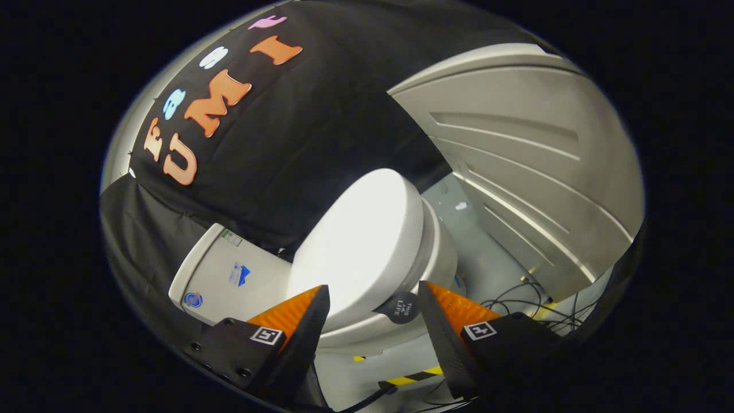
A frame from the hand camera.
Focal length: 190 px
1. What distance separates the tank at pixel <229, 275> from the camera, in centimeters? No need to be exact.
38 centimeters
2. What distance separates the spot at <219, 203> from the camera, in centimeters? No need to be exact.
101 centimeters
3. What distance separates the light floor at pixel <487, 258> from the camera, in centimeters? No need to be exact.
48 centimeters
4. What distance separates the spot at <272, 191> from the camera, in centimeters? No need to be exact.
108 centimeters
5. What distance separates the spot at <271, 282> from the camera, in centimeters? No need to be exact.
49 centimeters
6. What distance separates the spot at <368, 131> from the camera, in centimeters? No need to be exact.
98 centimeters
